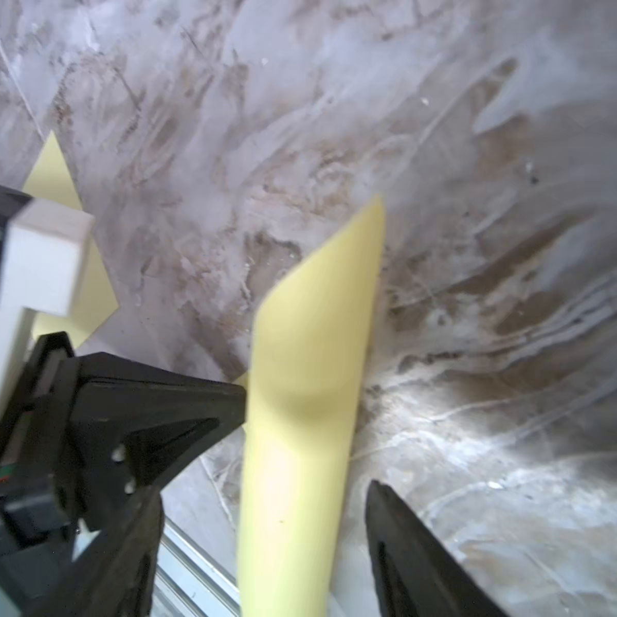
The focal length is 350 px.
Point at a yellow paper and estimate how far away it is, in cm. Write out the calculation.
Location: (287, 487)
Endpoints: (247, 397), (355, 414)
Span in the image = sqrt((355 - 247)^2 + (414 - 397)^2) = 109 px
Real span ≈ 4.3 cm
Distance = focal length * real span / span in the image = 350 * 4.3 / 109 = 13.8 cm
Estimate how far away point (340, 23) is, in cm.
13.7
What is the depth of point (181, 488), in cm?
23.2
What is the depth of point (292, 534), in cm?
14.0
